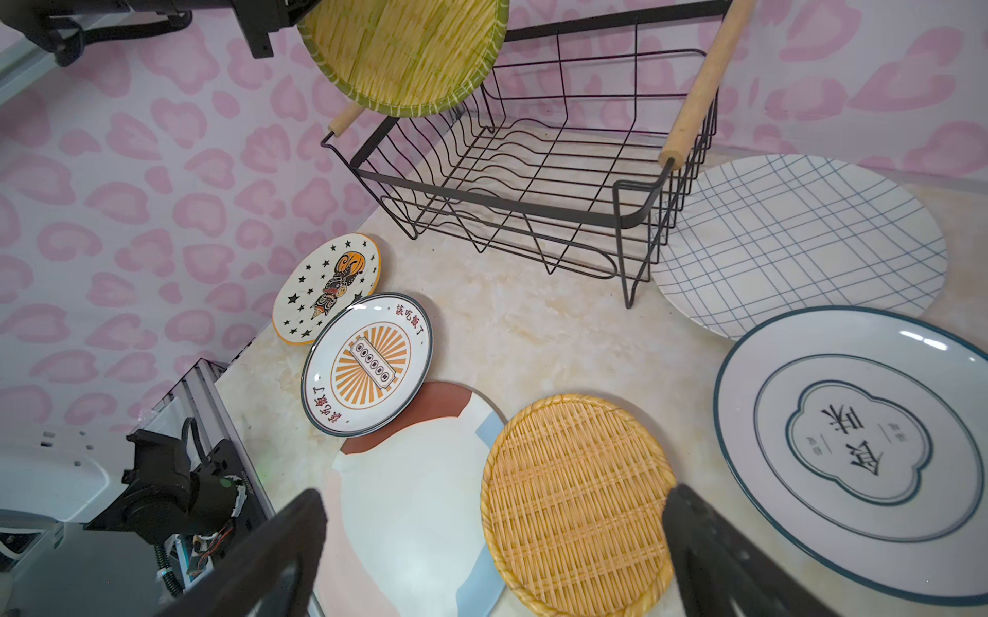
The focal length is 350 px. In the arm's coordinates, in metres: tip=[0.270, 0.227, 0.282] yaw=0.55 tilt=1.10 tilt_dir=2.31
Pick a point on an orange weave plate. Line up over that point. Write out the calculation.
Orange weave plate: pixel (578, 502)
Spot straight below the gripper: (596, 544)
Gap right in the image ~ -0.012 m
Gap up in the image ~ 0.032 m
Image right, in the arm's axes = (cos(yaw), sin(yaw)) = (cos(0.55), sin(0.55)) = (0.853, 0.523)
Image up, in the arm's axes = (-sin(yaw), cos(yaw)) = (-0.523, 0.853)
Move = gap right * image right + gap up * image up = -0.012 * (0.853, 0.523) + 0.032 * (-0.523, 0.853) = (-0.027, 0.021) m
Target = tip + move = (0.270, 0.227) + (-0.027, 0.021) = (0.243, 0.248) m
Distance to move = sqrt((-0.027)**2 + 0.021**2) = 0.034 m
Lined up before the move (within 0.02 m)? 0.034 >= 0.02, so no
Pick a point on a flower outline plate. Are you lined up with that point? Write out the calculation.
Flower outline plate: pixel (856, 443)
Spot straight below the gripper: (596, 544)
Gap right in the image ~ 0.216 m
Gap up in the image ~ 0.062 m
Image right, in the arm's axes = (cos(yaw), sin(yaw)) = (cos(0.55), sin(0.55)) = (0.853, 0.523)
Image up, in the arm's axes = (-sin(yaw), cos(yaw)) = (-0.523, 0.853)
Move = gap right * image right + gap up * image up = 0.216 * (0.853, 0.523) + 0.062 * (-0.523, 0.853) = (0.152, 0.166) m
Target = tip + move = (0.270, 0.227) + (0.152, 0.166) = (0.422, 0.393) m
Distance to move = sqrt(0.152**2 + 0.166**2) = 0.225 m
Lined up (within 0.02 m)? 0.225 >= 0.02, so no
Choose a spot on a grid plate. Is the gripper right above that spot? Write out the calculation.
Grid plate: pixel (801, 246)
Spot straight below the gripper: (596, 544)
Gap right in the image ~ 0.257 m
Gap up in the image ~ 0.249 m
Image right, in the arm's axes = (cos(yaw), sin(yaw)) = (cos(0.55), sin(0.55)) = (0.853, 0.523)
Image up, in the arm's axes = (-sin(yaw), cos(yaw)) = (-0.523, 0.853)
Move = gap right * image right + gap up * image up = 0.257 * (0.853, 0.523) + 0.249 * (-0.523, 0.853) = (0.089, 0.347) m
Target = tip + move = (0.270, 0.227) + (0.089, 0.347) = (0.359, 0.574) m
Distance to move = sqrt(0.089**2 + 0.347**2) = 0.358 m
Lined up (within 0.02 m)? 0.358 >= 0.02, so no
